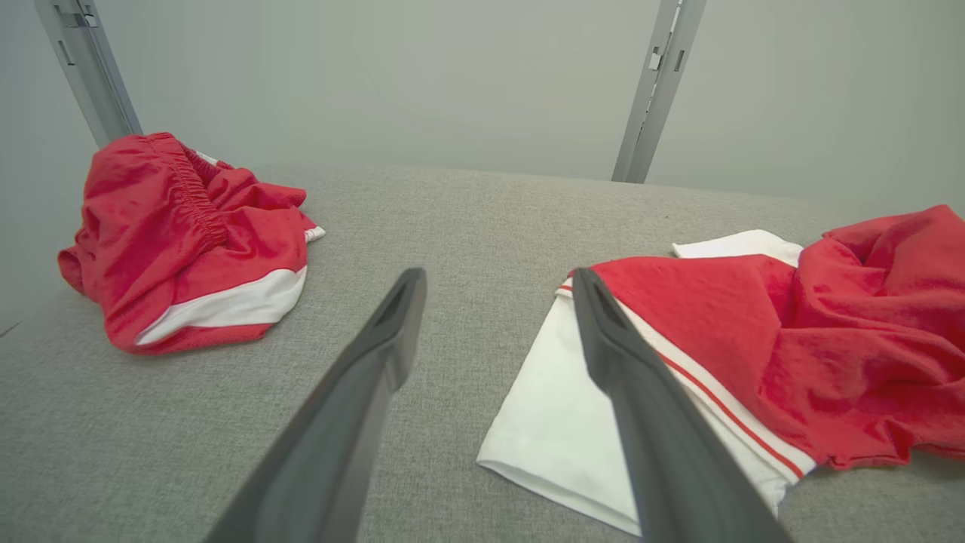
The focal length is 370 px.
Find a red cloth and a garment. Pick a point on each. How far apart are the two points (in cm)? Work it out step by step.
Red cloth: pixel (829, 338), depth ~ 18.8 cm
Garment: pixel (185, 259), depth ~ 22.8 cm
Offset across the image ~ 37.5 cm
Depth offset = 22.8 - 18.8 = 4.0 cm
Total distance = sqrt(offset across the image**2 + depth offset**2) = sqrt(37.5**2 + 4.0**2) = 37.7 cm
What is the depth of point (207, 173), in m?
0.303
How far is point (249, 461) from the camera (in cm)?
16.8
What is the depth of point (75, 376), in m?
0.194
